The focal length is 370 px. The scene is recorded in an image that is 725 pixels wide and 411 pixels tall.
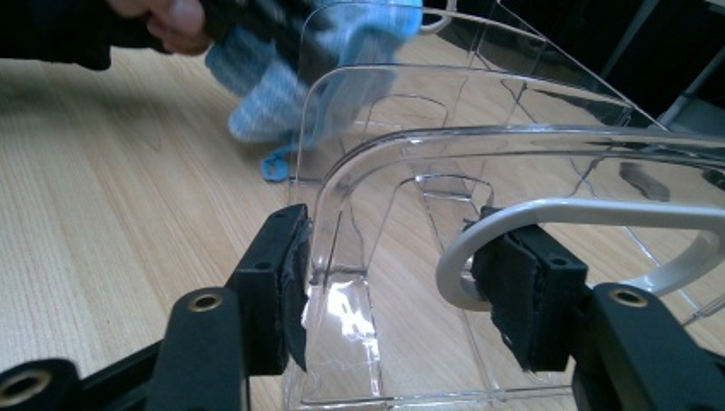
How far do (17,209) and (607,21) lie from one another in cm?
224.8

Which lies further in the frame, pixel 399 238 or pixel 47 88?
pixel 47 88

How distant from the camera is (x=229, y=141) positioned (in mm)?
293

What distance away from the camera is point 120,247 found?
0.204 meters

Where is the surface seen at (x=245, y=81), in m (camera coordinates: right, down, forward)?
(-0.077, -0.082, 0.246)

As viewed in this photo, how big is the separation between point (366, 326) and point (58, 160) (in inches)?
8.93

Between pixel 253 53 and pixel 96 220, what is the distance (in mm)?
137

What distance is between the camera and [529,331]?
75mm

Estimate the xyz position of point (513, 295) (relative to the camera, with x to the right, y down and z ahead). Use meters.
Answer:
(0.033, 0.020, 0.080)

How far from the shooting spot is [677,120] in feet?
5.381

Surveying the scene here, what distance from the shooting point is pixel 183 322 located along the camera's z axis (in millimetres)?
60

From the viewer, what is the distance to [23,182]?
0.223 meters

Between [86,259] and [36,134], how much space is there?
0.418 ft

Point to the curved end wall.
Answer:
[342, 223]

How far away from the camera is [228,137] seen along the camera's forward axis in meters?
0.295

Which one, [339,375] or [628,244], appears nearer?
[339,375]

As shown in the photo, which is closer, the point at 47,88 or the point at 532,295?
the point at 532,295

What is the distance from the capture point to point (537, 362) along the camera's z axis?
2.96 inches
